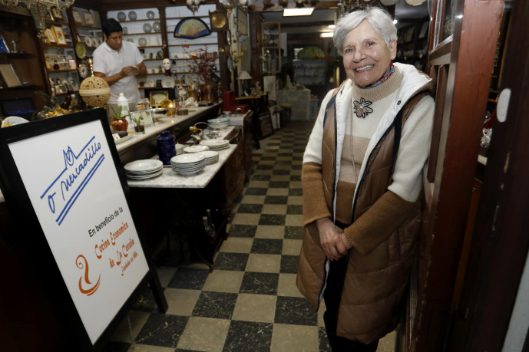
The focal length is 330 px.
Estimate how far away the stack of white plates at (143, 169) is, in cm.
228.6
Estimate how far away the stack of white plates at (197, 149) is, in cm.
276.8
